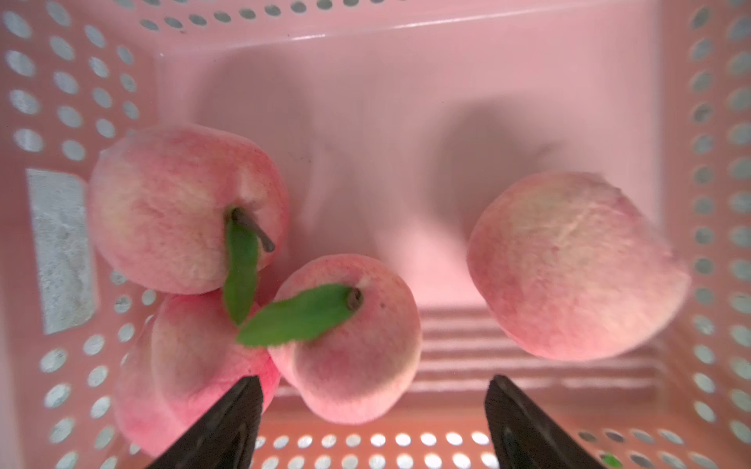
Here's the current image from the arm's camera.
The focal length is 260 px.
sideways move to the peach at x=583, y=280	8.0cm right
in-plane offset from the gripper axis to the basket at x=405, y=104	2.2cm right and 8.3cm up
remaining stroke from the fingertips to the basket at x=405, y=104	12.5cm
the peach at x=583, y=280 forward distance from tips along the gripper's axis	1.9cm
